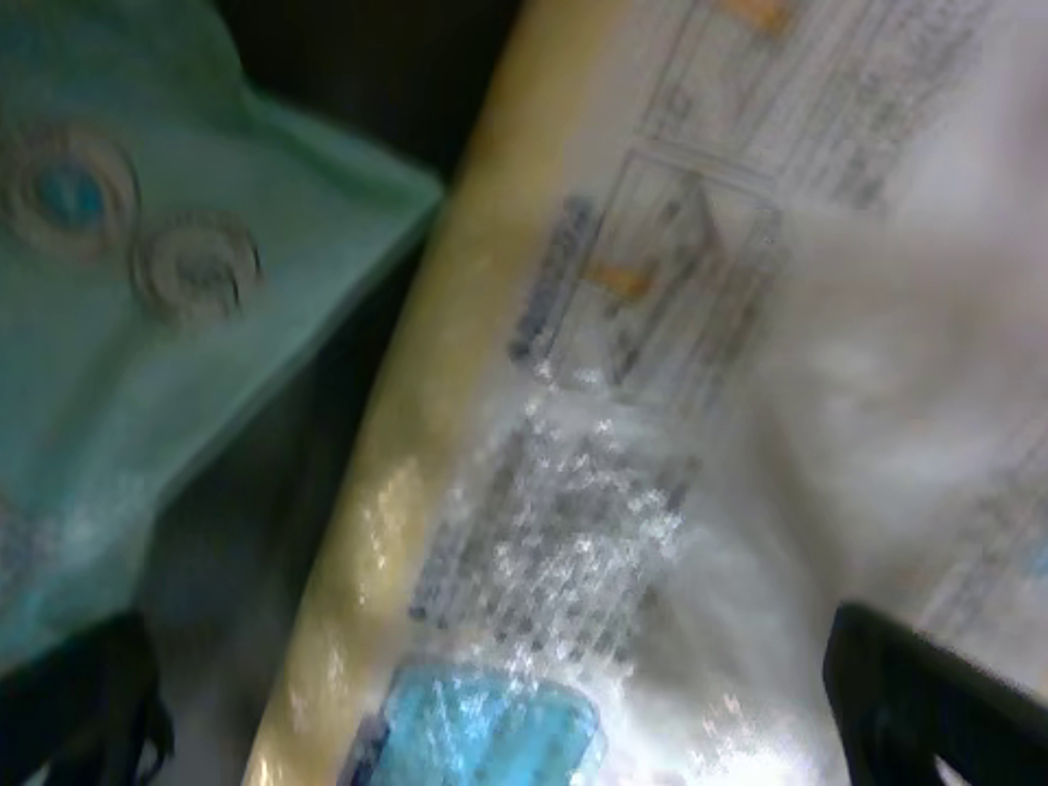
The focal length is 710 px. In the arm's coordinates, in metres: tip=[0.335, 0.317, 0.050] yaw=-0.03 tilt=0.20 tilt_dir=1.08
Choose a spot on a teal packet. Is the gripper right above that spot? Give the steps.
Teal packet: at (97, 236)
Going straight down, the gripper lands at: (484, 609)
Offset right in the image ≈ -0.048 m
Offset up in the image ≈ 0.054 m
Image right, in the arm's axes = (cos(yaw), sin(yaw)) = (cos(-0.03), sin(-0.03)) = (1.000, -0.030)
Image up, in the arm's axes = (-sin(yaw), cos(yaw)) = (0.030, 1.000)
Move = offset right × image right + offset up × image up = -0.048 × (1.000, -0.030) + 0.054 × (0.030, 1.000) = (-0.046, 0.055) m
Goal = tip + move = (0.335, 0.317) + (-0.046, 0.055) = (0.289, 0.372) m
Length of the move = √((-0.046)² + 0.055²) = 0.072 m
Lined up (within 0.02 m)? 0.072 ≥ 0.02, so no
